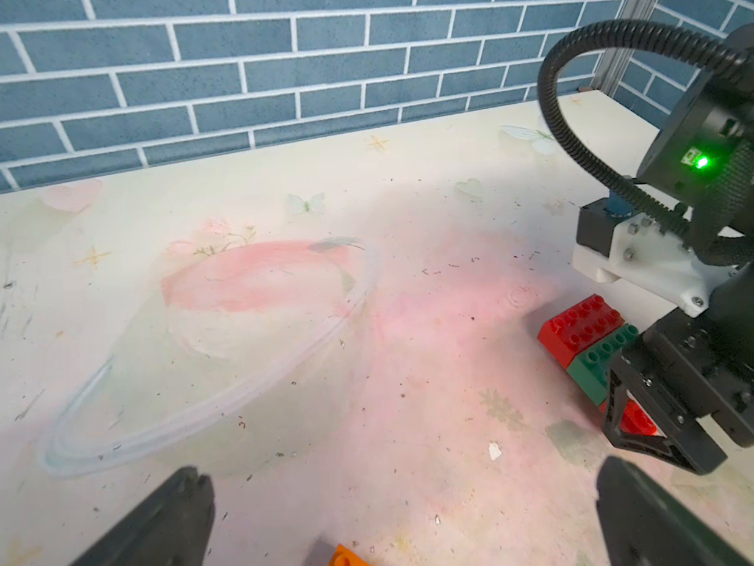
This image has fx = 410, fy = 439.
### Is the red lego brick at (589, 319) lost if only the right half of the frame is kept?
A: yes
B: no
B: no

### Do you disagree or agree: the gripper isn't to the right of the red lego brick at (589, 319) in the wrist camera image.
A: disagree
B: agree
B: agree

